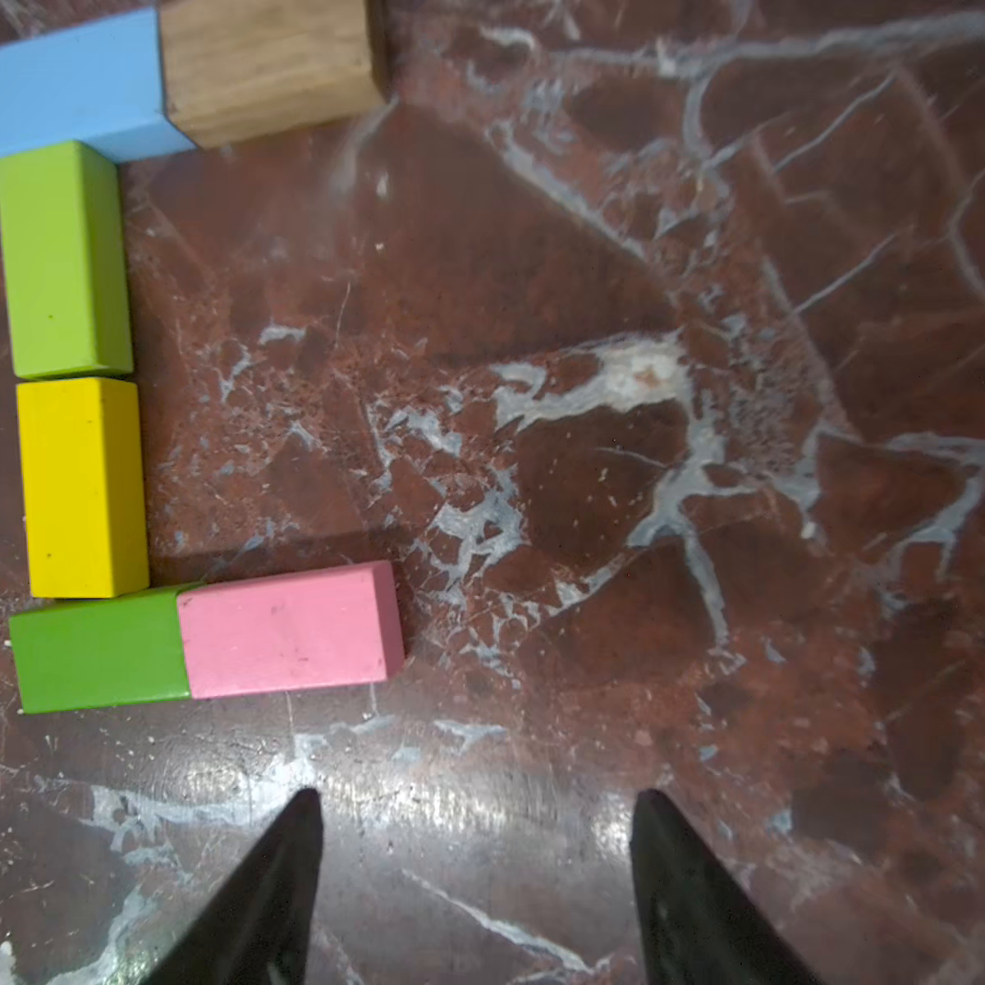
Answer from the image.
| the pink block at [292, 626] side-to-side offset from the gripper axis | 51mm to the left |
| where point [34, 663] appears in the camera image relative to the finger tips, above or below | above |
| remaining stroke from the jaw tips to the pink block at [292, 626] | 58mm |
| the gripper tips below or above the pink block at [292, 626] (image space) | below |
